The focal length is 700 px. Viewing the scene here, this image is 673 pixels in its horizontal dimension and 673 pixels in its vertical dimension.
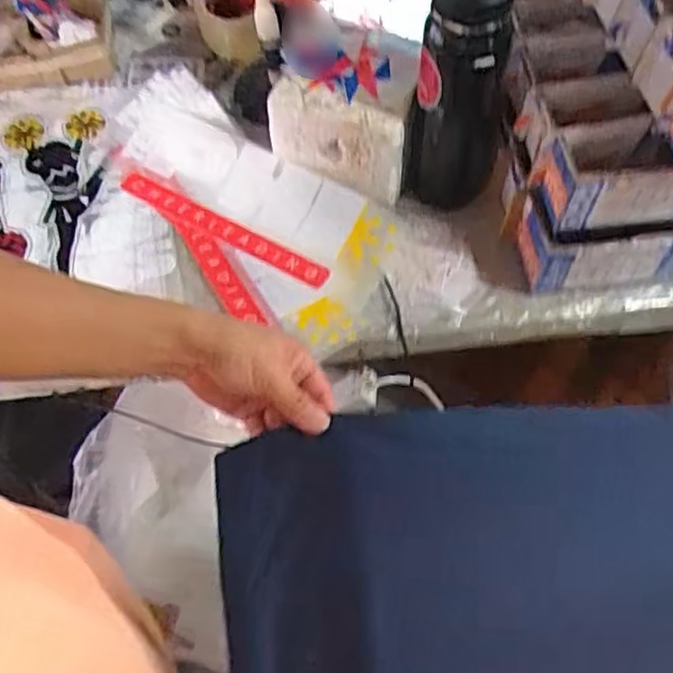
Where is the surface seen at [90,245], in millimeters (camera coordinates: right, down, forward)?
(-269, -99, 786)

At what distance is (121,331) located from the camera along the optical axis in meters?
0.48

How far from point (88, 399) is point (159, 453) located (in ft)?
0.50

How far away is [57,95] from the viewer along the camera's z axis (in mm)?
878

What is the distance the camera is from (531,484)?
1.585 feet

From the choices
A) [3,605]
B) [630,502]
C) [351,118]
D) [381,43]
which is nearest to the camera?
[3,605]

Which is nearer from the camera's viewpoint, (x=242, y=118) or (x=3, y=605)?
(x=3, y=605)

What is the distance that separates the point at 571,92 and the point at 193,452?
29.63 inches

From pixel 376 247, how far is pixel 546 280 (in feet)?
0.59

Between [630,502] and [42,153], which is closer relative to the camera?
[630,502]

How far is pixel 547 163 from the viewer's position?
661 millimetres

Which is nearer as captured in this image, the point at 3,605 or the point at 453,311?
the point at 3,605

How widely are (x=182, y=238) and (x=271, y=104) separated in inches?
6.78

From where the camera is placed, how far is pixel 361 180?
30.49 inches

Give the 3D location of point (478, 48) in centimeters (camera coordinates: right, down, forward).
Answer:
(12.8, -25.8, 62.8)

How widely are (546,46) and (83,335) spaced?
21.58 inches

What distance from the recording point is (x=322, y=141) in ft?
2.44

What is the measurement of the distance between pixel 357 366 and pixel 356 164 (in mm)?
217

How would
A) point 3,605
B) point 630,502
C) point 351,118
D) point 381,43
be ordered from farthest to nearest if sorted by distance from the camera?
point 381,43
point 351,118
point 630,502
point 3,605

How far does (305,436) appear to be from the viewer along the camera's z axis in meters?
0.53

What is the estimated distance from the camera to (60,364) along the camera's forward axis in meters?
0.49

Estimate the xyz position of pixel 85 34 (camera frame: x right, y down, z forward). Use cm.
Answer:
(-29.2, -35.2, 83.8)

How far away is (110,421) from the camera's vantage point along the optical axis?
40.46 inches
